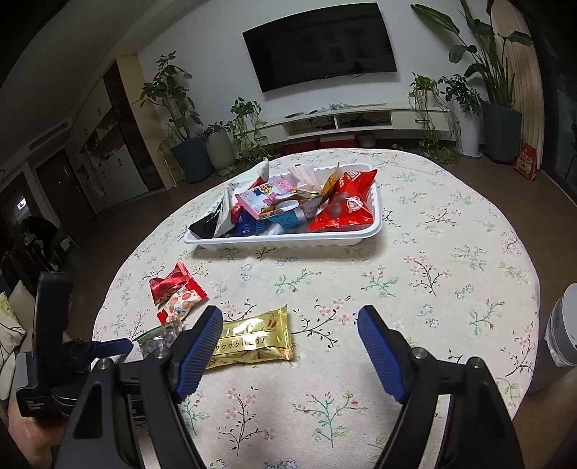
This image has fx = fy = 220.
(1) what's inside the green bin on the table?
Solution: The bin is white, and it holds assorted packets.
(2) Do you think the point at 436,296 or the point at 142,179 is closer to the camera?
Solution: point at 436,296
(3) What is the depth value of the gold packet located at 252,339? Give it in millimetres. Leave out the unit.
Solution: 176
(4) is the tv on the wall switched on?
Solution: No, its screen is dark.
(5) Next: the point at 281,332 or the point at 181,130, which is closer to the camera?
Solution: point at 281,332
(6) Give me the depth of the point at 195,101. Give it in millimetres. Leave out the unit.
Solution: 2029
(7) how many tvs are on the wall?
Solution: There is one TV on the wall.
